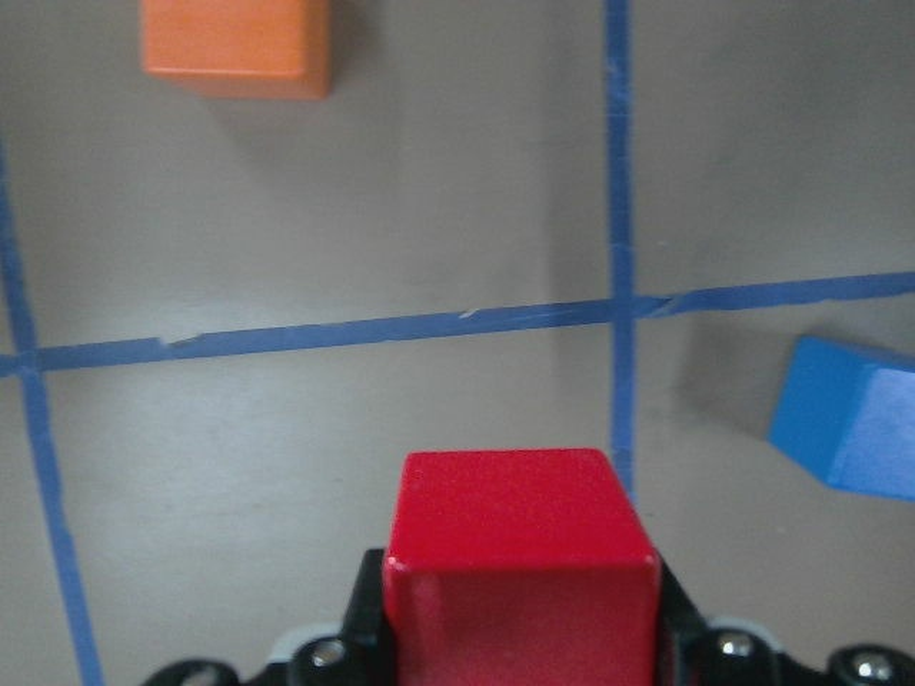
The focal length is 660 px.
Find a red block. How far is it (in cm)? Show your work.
Position in the image: (522, 568)
Opposite edges: (383, 567), (658, 567)
Size in pixels = 658 - 383 = 275 px
Actual size ~ 5.1 cm
Distance = focal length * actual size / size in pixels = 660 * 5.1 / 275 = 12.2 cm
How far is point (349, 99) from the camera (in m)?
0.255
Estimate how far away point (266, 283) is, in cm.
26.8
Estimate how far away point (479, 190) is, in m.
0.264
